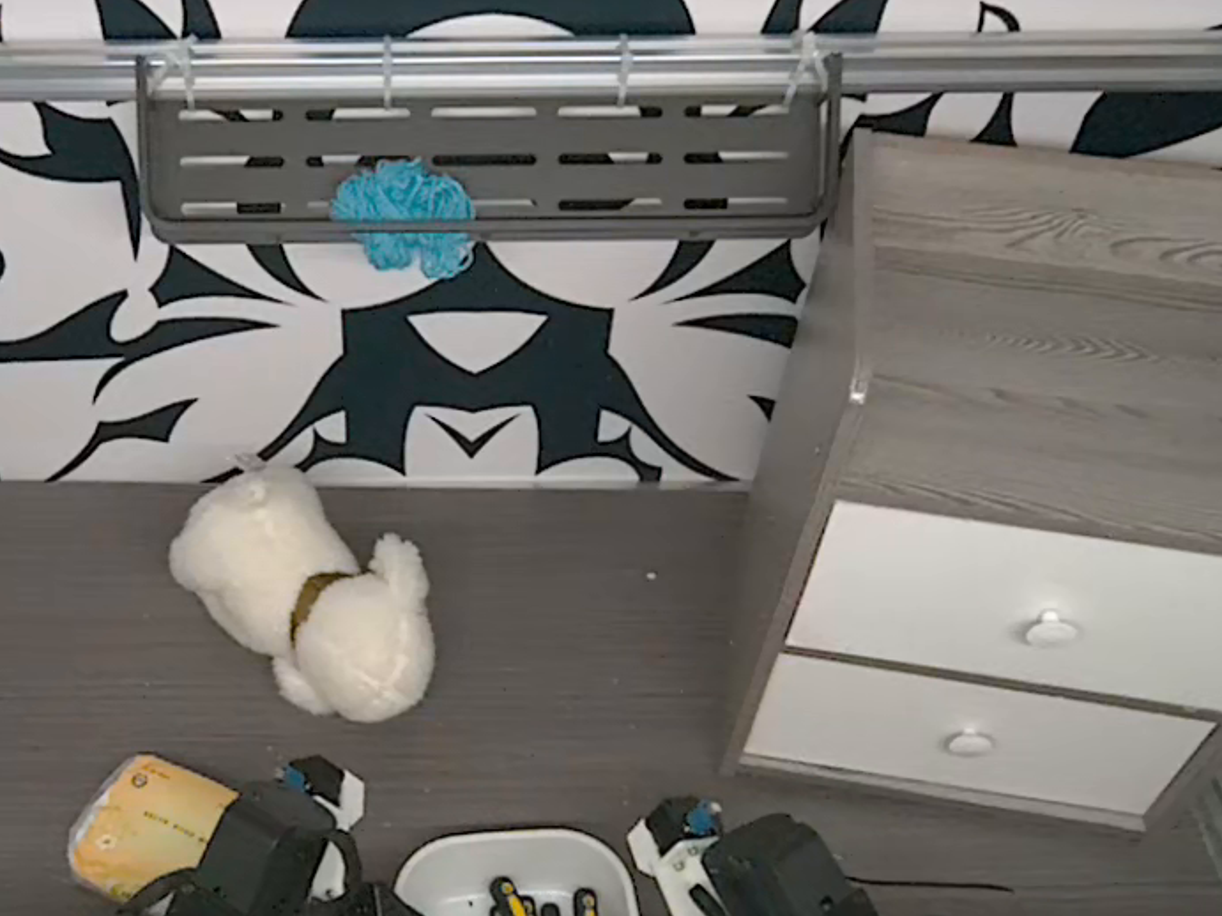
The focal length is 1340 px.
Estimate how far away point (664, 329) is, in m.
1.142
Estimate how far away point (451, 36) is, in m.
0.953
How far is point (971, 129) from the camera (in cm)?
101.6
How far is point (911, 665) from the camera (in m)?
0.900
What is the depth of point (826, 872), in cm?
70.6
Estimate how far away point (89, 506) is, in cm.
123.5
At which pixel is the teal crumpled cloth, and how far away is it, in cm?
(412, 213), 92.8 cm
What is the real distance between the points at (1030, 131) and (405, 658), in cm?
62.1
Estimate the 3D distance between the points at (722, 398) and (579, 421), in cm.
12.9
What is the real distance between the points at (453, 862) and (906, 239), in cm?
53.1
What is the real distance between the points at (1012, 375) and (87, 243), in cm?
69.5
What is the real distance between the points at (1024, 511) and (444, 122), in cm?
48.1
